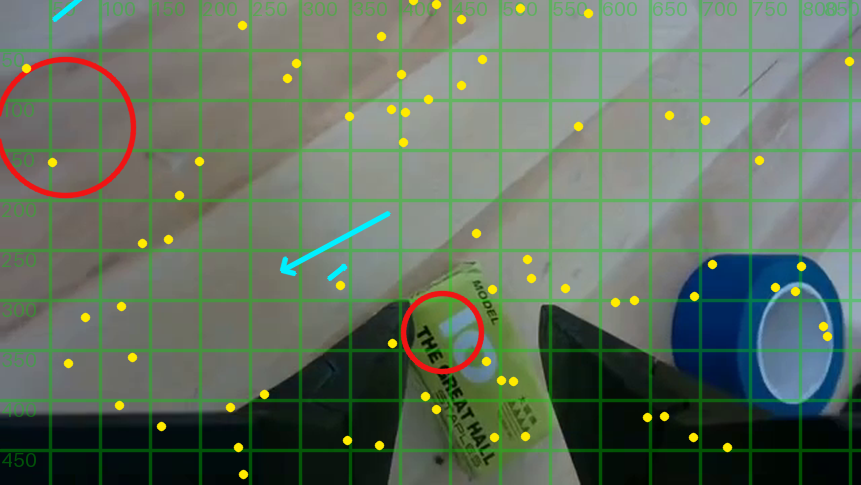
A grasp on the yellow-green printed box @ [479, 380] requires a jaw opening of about 3 cm.
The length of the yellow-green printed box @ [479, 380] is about 5 cm.
